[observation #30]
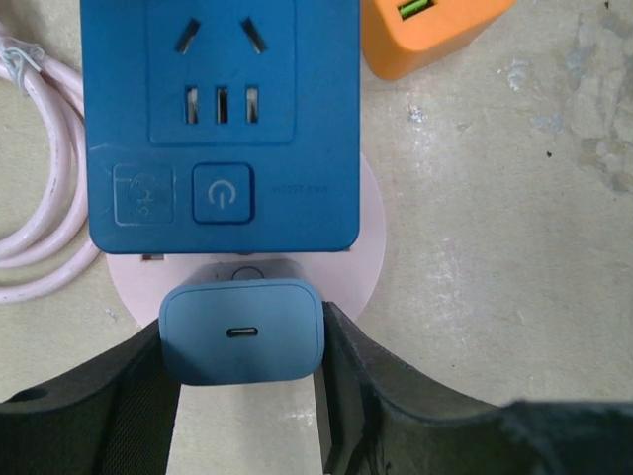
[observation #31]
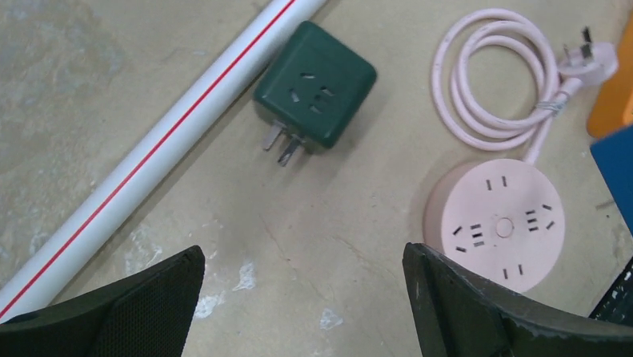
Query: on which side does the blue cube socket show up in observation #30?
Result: left
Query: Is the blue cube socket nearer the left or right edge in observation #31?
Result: right
